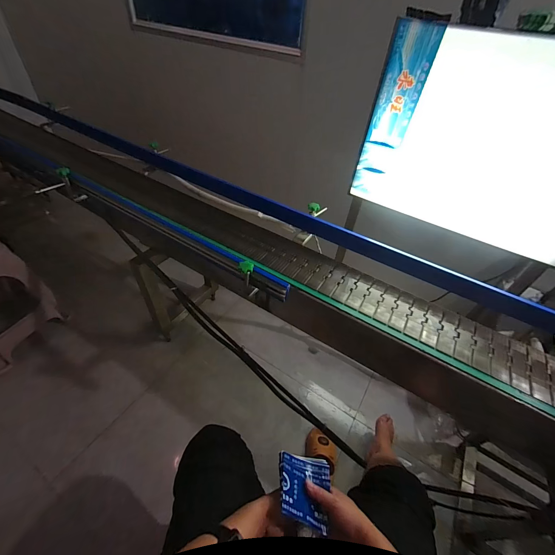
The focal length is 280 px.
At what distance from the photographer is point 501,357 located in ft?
2.113

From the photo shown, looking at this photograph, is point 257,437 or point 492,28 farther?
point 257,437

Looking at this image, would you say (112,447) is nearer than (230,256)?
No

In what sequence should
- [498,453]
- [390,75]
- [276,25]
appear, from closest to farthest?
[390,75] → [498,453] → [276,25]

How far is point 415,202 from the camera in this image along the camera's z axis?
1.039m

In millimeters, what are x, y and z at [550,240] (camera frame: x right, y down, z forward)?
(818, -112, 828)

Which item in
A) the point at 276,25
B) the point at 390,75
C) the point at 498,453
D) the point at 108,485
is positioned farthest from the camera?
the point at 276,25

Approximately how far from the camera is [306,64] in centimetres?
130.2

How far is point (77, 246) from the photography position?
1.835 metres

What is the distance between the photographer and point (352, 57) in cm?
122.3

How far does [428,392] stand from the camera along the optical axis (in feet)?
2.375

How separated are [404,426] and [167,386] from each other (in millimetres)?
996

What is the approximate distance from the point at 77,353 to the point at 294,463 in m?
1.160

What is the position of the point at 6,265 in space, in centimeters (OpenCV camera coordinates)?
(-104.8, -4.7, 106.8)

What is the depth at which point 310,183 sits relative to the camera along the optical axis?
62.89 inches

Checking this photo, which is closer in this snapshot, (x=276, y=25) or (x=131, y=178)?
(x=131, y=178)

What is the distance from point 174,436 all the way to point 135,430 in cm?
14.4

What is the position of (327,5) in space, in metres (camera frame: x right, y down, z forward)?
(0.204, -1.109, 1.126)

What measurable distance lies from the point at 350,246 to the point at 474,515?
37.25 inches

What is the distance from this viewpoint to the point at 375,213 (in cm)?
117.7

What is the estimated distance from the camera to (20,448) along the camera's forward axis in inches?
37.22

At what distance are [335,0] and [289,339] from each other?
4.786 feet

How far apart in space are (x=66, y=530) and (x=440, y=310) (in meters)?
1.289
